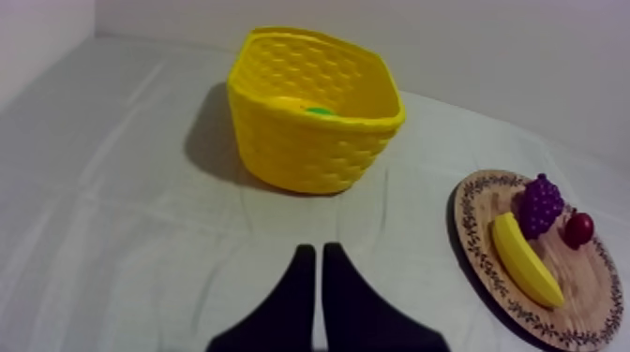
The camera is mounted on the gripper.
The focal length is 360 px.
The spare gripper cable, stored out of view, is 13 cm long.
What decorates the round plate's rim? A dark leafy vine-like pattern runs around the rim.
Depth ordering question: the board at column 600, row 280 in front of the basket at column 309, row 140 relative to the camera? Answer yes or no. no
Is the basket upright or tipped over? The basket is standing upright.
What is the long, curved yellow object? A toy banana
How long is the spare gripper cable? 13 cm
